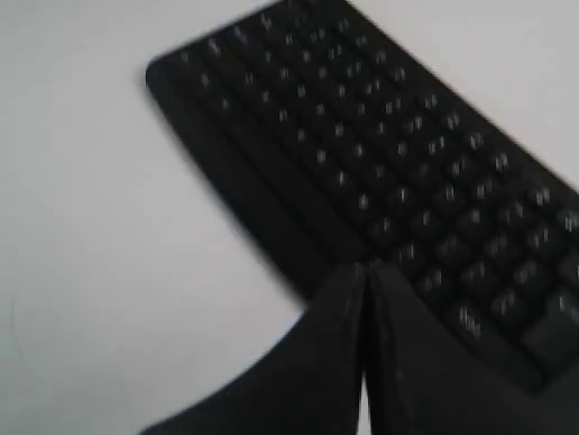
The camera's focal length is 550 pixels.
**Quick sanity check: is the keyboard at (345,155) closer than 10 cm to the end effector tips? Yes or no?**
No.

